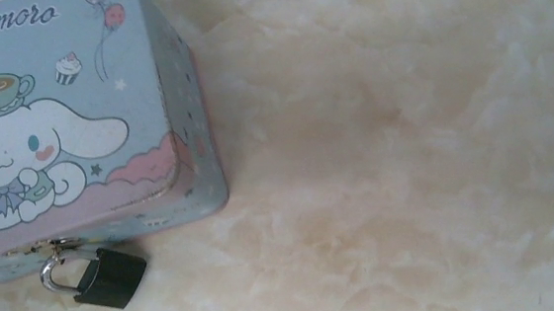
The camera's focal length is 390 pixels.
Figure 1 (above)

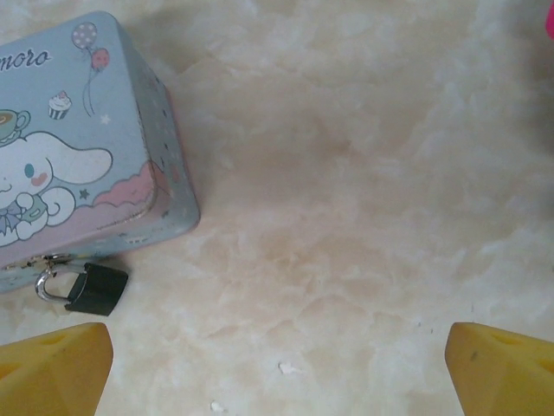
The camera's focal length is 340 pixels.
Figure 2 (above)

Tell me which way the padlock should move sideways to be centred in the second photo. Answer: right
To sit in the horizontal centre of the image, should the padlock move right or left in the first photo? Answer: right
